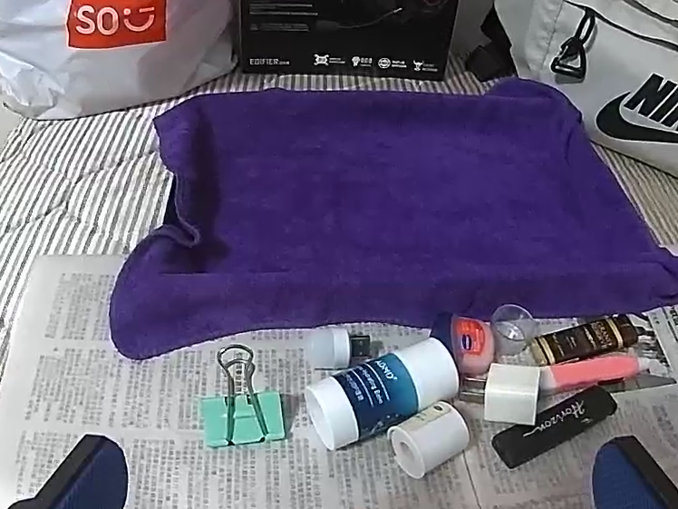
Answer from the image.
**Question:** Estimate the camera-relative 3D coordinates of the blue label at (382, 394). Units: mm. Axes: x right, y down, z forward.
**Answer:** [10, 56, 272]

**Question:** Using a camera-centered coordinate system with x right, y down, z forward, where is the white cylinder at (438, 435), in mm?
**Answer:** [38, 76, 266]

